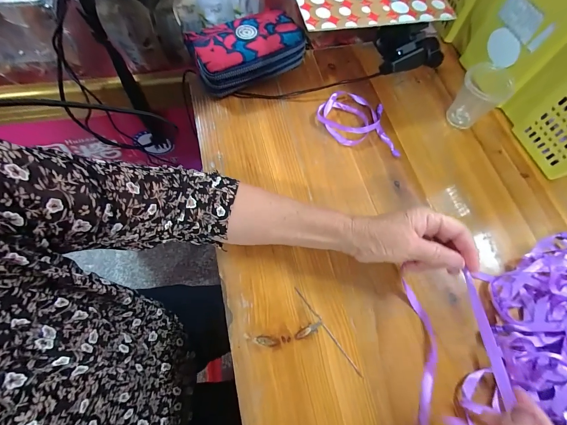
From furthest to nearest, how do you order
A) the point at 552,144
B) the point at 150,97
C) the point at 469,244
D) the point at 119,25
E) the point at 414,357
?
the point at 150,97 → the point at 119,25 → the point at 552,144 → the point at 414,357 → the point at 469,244

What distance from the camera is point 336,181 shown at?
0.392 m

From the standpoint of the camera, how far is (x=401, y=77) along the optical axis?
470 millimetres

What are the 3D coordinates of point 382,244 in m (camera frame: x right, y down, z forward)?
(0.101, 0.033, 0.267)

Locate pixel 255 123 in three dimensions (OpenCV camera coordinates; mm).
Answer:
(-44, -139, 423)

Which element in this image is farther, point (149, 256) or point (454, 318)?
point (149, 256)

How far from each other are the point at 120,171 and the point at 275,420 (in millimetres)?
298

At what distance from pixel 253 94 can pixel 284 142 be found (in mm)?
104

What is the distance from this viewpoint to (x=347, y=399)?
0.283 m

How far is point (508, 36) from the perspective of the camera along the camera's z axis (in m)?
0.414

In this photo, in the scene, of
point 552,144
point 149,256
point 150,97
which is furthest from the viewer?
point 149,256

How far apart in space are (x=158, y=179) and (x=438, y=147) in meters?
0.417

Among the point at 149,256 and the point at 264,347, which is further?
the point at 149,256

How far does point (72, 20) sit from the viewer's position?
42.6 cm

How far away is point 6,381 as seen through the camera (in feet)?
0.592

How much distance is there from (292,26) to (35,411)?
53.8cm

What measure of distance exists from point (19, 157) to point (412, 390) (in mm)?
418

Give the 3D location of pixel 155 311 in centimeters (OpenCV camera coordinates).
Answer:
(-17.9, 13.9, 37.8)

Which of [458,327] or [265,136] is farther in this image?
[265,136]

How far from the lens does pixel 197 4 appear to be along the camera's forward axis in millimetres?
446

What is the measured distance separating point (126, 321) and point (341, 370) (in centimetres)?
26.9

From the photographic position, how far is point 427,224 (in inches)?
10.51

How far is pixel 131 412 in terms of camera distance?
0.305m
